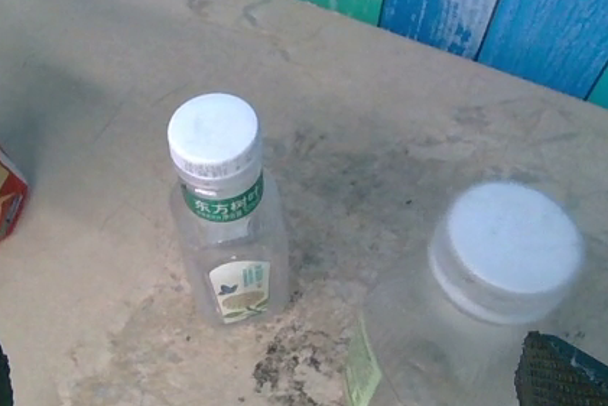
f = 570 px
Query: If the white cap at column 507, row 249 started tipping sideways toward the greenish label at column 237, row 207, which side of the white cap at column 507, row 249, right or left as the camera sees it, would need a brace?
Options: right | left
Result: left
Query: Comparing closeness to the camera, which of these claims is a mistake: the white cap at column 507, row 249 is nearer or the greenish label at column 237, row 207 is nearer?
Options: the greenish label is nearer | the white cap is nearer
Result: the greenish label is nearer
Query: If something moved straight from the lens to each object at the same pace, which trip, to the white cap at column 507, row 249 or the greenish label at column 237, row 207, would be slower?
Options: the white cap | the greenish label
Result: the greenish label
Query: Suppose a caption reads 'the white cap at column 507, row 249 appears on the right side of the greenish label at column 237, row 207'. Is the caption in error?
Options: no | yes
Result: no
